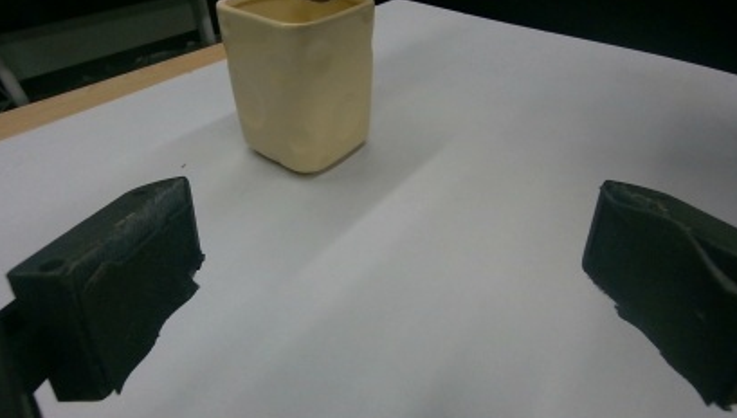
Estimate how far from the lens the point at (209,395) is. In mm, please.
172 mm
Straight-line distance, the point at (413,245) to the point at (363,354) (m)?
0.078 m
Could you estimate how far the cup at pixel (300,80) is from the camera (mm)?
236 mm
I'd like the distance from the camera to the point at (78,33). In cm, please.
144.2 cm
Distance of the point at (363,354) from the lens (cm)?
18.9 cm
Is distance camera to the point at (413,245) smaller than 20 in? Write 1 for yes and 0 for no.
1
